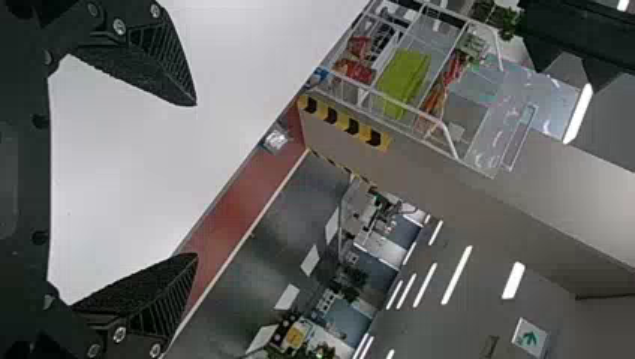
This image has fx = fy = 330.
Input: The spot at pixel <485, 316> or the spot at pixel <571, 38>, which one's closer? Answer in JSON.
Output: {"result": "spot at pixel <571, 38>"}
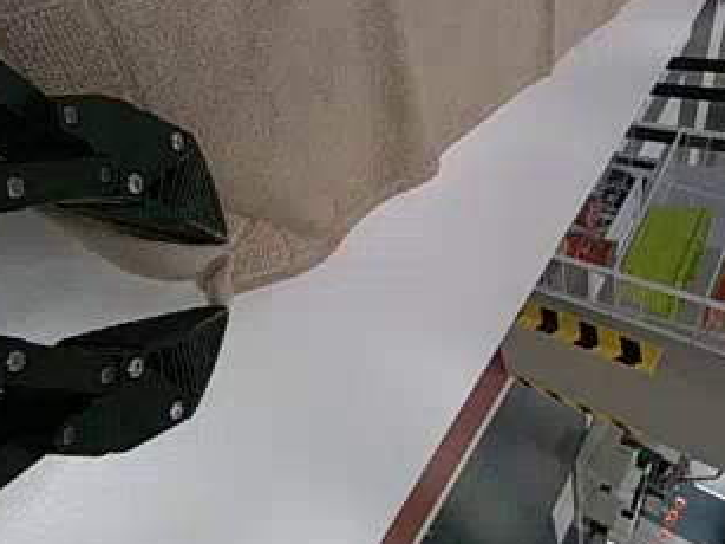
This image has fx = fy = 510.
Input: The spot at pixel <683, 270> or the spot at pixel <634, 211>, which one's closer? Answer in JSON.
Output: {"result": "spot at pixel <683, 270>"}
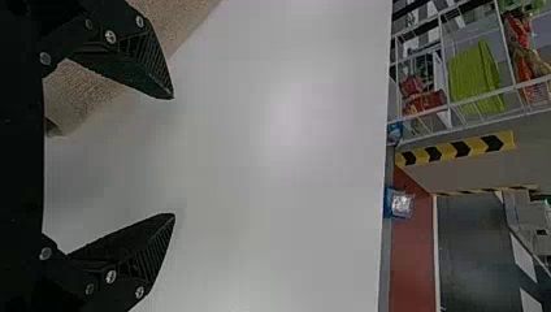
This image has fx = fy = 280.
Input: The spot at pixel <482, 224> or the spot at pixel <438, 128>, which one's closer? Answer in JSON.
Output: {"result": "spot at pixel <438, 128>"}
